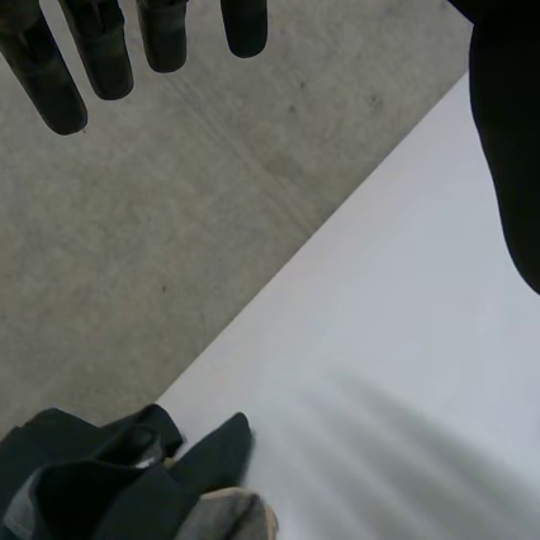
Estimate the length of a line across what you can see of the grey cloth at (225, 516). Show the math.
Real size ≈ 5.7 cm
Endpoints: (186, 516), (274, 516)
Size in the image = 274 − 186 = 88 px
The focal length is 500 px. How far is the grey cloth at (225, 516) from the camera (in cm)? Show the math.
Depth = focal length × real size ÷ size in the image = 500 × 5.7 ÷ 88 = 32.4 cm
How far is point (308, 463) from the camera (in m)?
0.354
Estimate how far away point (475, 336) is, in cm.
33.2
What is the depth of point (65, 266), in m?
0.630
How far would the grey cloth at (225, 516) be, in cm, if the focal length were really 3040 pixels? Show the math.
Depth = focal length × real size ÷ size in the image = 3040 × 5.7 ÷ 88 = 196.9 cm
